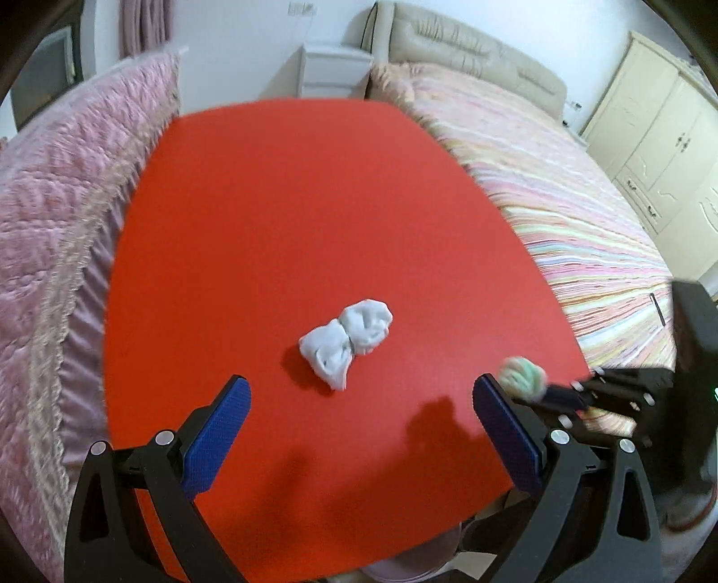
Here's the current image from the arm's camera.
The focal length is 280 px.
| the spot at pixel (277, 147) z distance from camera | 36.0 cm |
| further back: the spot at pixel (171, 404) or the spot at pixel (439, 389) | The spot at pixel (439, 389) |
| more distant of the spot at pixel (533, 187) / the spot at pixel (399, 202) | The spot at pixel (533, 187) |
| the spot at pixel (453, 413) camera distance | 21.7 cm |
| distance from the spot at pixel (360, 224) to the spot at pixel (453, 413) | 22.0 cm |
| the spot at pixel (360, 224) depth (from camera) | 30.4 cm |
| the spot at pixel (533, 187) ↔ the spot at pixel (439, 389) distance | 69.5 cm |
